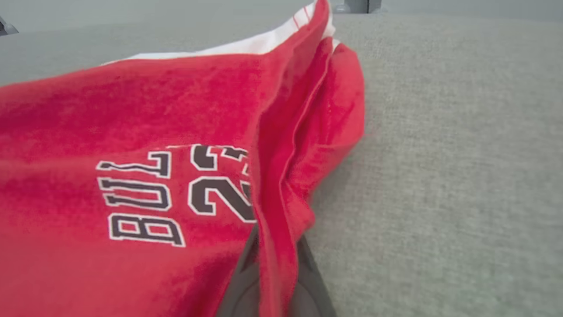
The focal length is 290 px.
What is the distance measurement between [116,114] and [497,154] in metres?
0.162

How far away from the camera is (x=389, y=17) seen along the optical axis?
21.7 cm

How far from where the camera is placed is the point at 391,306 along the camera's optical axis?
0.257 feet

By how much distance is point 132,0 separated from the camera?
635mm

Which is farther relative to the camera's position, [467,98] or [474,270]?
[467,98]

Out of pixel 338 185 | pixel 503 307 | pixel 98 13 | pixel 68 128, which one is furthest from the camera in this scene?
pixel 98 13

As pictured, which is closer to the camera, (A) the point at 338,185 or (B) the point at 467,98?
(A) the point at 338,185

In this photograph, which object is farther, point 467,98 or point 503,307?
point 467,98

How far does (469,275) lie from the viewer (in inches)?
3.21

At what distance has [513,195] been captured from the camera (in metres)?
0.098

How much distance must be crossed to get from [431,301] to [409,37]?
16.2 cm

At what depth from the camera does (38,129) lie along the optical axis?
13.3 centimetres

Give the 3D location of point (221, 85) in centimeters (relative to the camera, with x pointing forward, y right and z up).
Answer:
(13.5, -2.7, 3.3)

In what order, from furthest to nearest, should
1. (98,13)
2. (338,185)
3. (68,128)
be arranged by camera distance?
(98,13) → (68,128) → (338,185)

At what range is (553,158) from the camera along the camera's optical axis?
0.349 feet

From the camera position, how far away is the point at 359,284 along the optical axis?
8.4 cm

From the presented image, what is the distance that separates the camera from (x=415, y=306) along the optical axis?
0.254ft

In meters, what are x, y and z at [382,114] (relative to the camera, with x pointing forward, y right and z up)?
(0.136, 0.046, 0.020)

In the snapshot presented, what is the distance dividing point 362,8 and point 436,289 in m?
0.518

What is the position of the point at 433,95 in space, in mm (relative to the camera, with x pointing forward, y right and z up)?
(142, 71, 29)

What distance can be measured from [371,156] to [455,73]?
7.3 cm

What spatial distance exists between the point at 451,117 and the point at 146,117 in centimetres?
13.6

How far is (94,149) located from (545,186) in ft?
0.588
